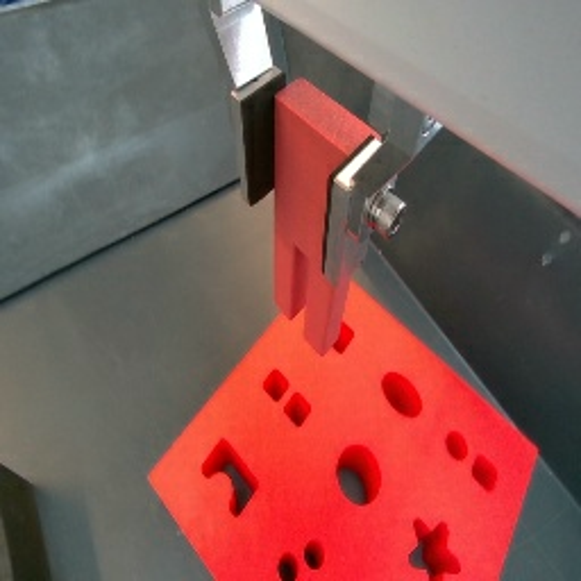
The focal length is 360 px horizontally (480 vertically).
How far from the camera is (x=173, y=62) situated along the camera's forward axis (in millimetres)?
448

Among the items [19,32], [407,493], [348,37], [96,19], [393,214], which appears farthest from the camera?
[96,19]

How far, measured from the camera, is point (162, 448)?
33.1 cm

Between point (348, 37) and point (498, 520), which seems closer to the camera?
point (348, 37)

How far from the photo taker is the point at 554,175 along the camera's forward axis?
0.202ft

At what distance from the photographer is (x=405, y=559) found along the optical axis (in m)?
0.26

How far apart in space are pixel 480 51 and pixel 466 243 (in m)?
0.34

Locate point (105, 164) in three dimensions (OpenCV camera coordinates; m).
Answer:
(-0.213, -0.113, 0.420)

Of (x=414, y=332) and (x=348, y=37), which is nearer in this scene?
(x=348, y=37)

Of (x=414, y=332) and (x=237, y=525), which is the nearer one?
(x=237, y=525)

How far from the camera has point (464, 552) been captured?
260 millimetres

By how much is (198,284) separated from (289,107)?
0.30 m

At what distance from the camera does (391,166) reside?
0.10 m

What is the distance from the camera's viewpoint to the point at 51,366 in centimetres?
35.9

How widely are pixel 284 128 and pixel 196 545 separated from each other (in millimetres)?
227

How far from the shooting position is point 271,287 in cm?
42.0

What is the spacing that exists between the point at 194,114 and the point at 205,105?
0.061 ft

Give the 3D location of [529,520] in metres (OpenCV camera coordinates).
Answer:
(0.224, 0.158, 0.319)

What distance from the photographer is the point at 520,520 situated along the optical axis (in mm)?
319

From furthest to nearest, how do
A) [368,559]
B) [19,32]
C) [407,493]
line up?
[19,32]
[407,493]
[368,559]

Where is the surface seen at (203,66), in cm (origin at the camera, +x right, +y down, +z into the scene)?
(-10.6, -22.1, 46.4)

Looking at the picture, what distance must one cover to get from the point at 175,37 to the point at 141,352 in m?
0.30

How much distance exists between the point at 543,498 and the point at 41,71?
0.61m
